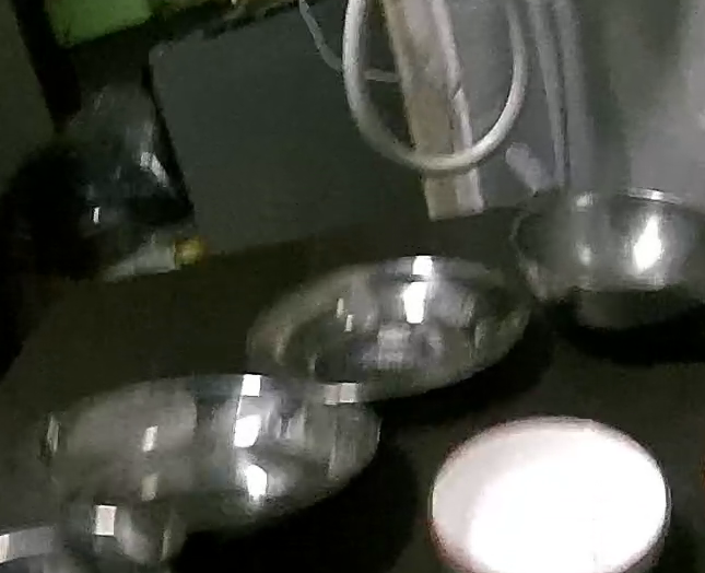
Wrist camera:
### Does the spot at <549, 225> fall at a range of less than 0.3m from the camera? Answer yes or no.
no

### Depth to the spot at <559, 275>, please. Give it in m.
Roughly 0.402m from the viewpoint.

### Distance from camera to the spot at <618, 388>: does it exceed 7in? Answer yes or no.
yes

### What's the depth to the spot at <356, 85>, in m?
Close to 0.716m.

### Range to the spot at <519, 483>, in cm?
28.6cm, roughly.

